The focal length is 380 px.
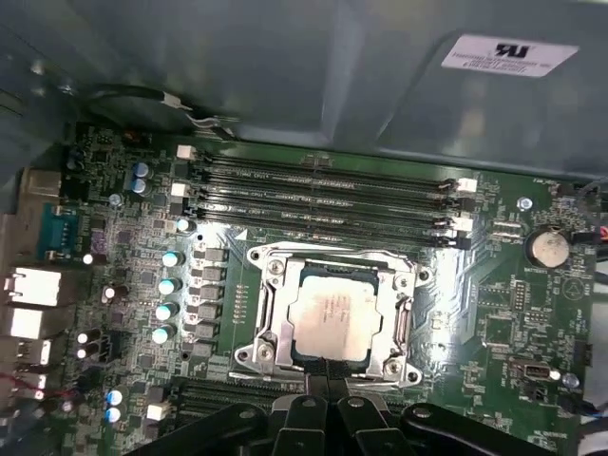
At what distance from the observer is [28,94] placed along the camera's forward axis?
0.15 m

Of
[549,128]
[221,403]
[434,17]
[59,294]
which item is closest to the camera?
[434,17]

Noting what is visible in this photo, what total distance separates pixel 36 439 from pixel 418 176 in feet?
0.84

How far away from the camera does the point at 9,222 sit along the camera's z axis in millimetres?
182

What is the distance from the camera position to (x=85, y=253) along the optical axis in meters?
0.21

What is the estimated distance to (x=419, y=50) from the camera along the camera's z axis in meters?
0.11

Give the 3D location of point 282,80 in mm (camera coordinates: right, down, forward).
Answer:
(-8, -57, 141)

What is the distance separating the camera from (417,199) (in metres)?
0.21

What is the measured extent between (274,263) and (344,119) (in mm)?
85

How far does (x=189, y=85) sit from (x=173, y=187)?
2.36 inches

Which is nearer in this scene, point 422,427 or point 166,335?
point 422,427

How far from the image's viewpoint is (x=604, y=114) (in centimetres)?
13.0

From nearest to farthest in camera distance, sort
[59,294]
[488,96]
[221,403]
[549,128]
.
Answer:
[488,96] → [549,128] → [59,294] → [221,403]

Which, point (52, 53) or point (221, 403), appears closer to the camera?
point (52, 53)

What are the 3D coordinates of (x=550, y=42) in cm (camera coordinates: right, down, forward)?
(6.2, -4.8, 9.4)

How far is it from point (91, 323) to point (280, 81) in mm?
171

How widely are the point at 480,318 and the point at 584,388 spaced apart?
0.230 feet

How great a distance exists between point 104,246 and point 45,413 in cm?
9.7

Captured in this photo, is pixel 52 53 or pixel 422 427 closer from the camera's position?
pixel 422 427

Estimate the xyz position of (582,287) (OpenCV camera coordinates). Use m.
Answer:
(0.159, 0.031, 0.211)

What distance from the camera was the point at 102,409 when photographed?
210 millimetres

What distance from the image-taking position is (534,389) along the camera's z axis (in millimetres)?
206

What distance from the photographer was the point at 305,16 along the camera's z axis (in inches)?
3.84
